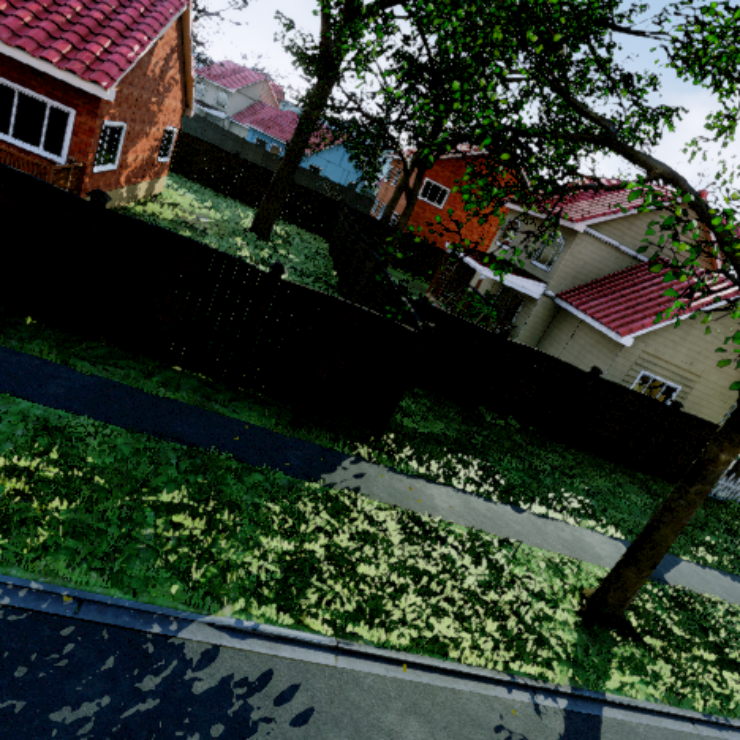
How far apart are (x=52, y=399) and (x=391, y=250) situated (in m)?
5.41

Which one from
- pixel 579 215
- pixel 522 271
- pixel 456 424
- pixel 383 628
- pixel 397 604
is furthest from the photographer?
pixel 522 271

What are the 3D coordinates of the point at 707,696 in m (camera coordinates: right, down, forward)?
(5.27, 5.10, 7.84)

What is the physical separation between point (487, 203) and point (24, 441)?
6717 millimetres

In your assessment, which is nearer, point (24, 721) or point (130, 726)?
point (24, 721)

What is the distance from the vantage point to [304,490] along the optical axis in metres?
7.92

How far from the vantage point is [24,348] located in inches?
319

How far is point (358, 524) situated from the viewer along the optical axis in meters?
7.83

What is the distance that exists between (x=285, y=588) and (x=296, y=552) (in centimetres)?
60

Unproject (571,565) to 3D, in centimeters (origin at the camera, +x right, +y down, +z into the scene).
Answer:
(381, 369, 951)

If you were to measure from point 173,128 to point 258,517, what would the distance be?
64.4 feet

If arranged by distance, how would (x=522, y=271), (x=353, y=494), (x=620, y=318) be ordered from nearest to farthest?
(x=353, y=494) < (x=620, y=318) < (x=522, y=271)

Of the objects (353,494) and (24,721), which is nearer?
(24,721)

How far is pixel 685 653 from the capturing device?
8585 millimetres

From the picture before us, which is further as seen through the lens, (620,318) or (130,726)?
(620,318)

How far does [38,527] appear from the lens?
5.40 meters

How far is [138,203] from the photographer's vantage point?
63.1 feet

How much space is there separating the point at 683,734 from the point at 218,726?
6538 millimetres

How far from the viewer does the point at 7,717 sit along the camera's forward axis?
394 cm

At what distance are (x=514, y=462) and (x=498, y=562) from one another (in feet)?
13.7

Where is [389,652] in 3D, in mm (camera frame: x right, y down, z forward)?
(239, 3413, 6040)

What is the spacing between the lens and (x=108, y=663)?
15.2 ft

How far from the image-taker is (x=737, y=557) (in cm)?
1323
